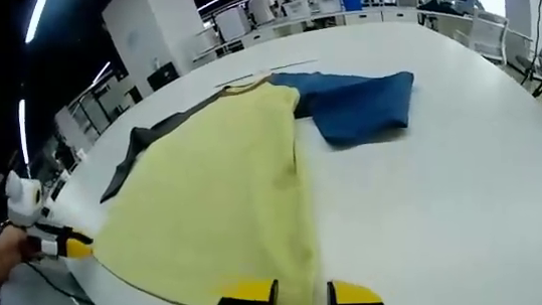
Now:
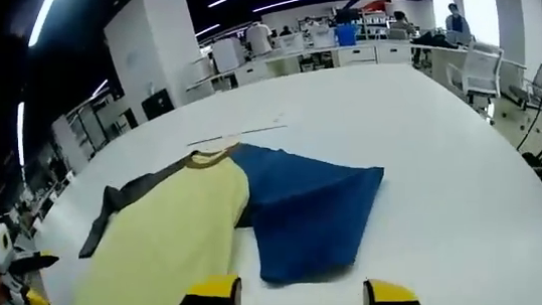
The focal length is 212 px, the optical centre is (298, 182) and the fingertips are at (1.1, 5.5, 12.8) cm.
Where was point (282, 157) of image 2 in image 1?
[320, 75]
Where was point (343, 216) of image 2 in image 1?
[390, 95]
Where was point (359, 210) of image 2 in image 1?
[402, 93]
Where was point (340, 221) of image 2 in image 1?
[389, 96]
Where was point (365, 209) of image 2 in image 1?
[406, 94]
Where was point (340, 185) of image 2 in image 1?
[381, 79]
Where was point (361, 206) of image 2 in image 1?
[403, 90]
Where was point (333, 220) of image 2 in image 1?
[383, 97]
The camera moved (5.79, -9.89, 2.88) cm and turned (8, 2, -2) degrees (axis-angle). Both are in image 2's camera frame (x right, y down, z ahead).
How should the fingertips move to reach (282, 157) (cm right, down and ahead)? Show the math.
Same point in image 1: (320, 75)
Lens distortion: too large to triangulate
Depth ≈ 33.6 cm
Right of the camera = (x - centre x) · depth / focal length = (282 - 298) · 33.6 / 212 = -2.5 cm
Down from the camera = (y - centre y) · depth / focal length = (157 - 182) · 33.6 / 212 = -4.0 cm
From the fingertips = (right, down, depth) - fingertips = (-2.5, -4.0, 33.6) - (1.1, 5.5, 12.8) = (-3.6, -9.5, 20.8) cm
Between the fingers? no
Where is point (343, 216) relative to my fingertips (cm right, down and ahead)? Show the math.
Same point in image 1: (390, 95)
Lens distortion: too large to triangulate
Depth ≈ 20.0 cm
Right of the camera = (x - centre x) · depth / focal length = (343 - 298) · 20.0 / 212 = 4.2 cm
Down from the camera = (y - centre y) · depth / focal length = (216 - 182) · 20.0 / 212 = 3.2 cm
From the fingertips = (right, down, depth) - fingertips = (4.2, 3.2, 20.0) - (1.1, 5.5, 12.8) = (3.1, -2.3, 7.2) cm
Between the fingers? no
